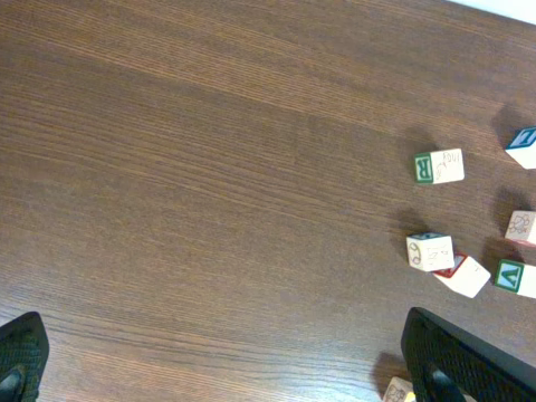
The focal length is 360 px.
the bottom block seen at (525, 279) approach depth from the jaw tips:
0.211 m
the bottom block seen at (525, 279) side relative to gripper (left/right):
Right
